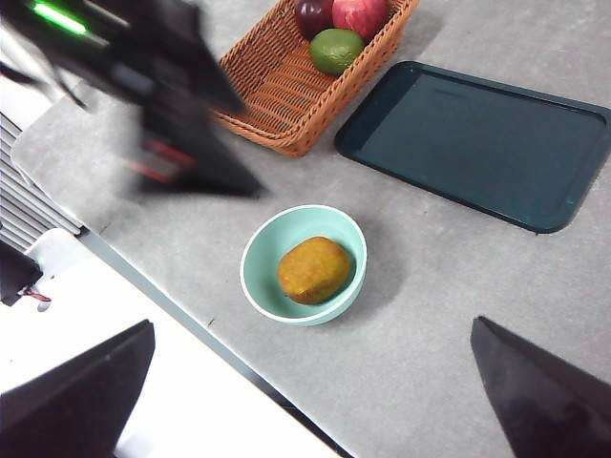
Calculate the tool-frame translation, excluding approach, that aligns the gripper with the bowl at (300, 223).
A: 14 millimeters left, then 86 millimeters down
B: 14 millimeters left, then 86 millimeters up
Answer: A
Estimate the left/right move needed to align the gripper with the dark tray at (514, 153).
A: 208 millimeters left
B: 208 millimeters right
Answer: B
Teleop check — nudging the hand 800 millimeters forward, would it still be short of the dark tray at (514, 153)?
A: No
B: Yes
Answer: A
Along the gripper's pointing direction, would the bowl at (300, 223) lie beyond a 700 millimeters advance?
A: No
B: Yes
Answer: A
